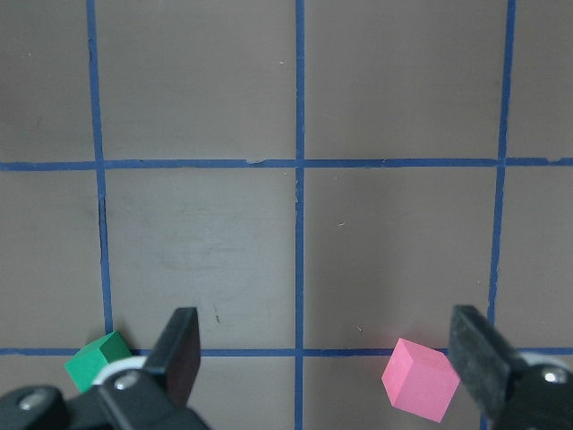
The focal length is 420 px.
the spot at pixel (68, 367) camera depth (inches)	19
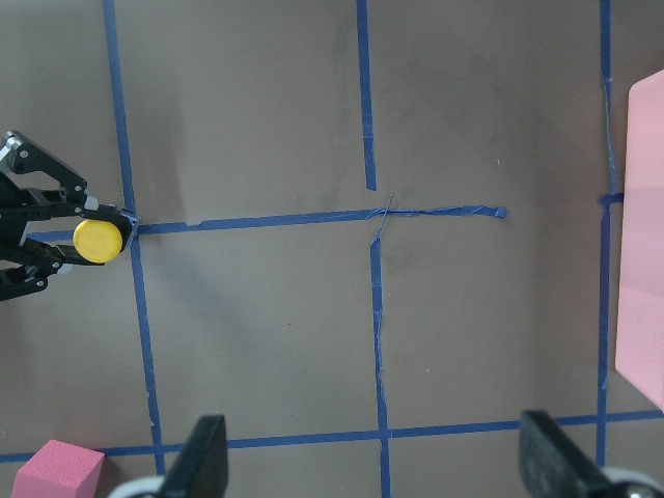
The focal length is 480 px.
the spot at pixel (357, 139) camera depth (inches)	19
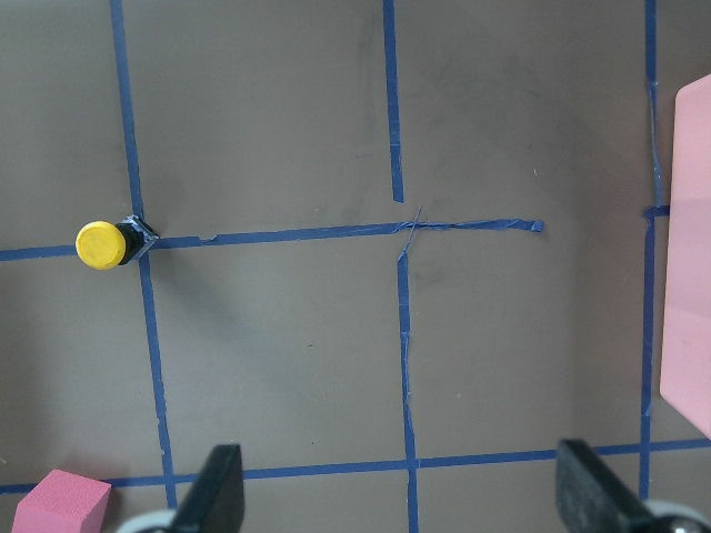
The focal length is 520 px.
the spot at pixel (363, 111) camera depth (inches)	18
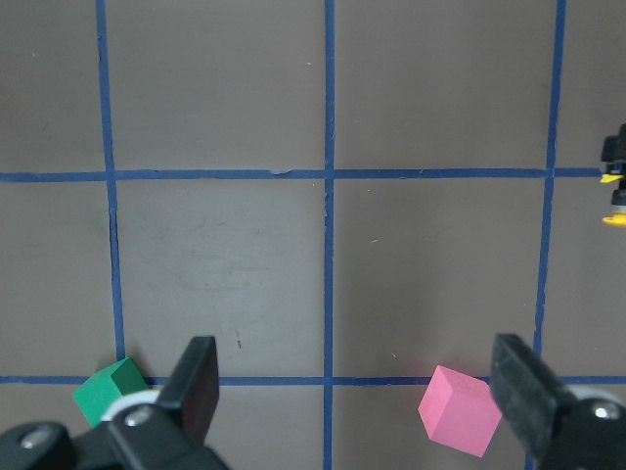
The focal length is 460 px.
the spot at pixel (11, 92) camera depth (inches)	19
